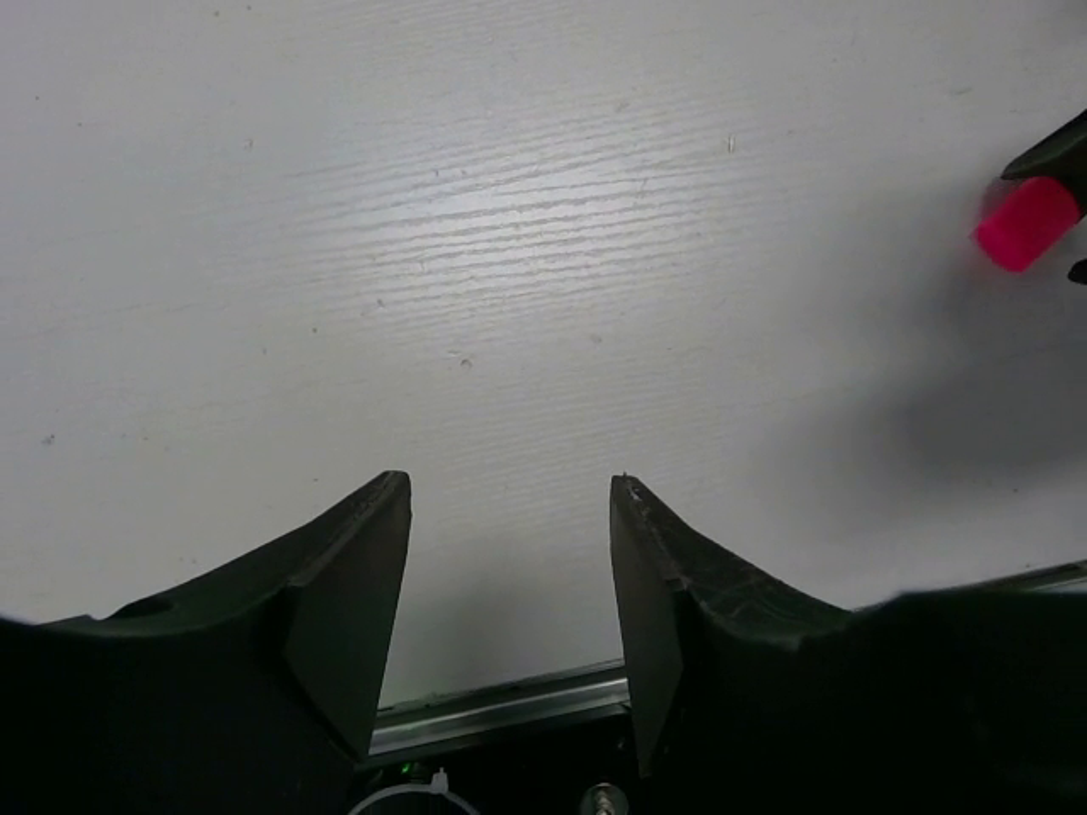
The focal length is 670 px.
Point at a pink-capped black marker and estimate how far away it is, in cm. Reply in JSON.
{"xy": [1036, 216], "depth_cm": 26.5}
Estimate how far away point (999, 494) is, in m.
0.285
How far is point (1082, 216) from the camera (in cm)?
26.6
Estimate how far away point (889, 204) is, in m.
0.280
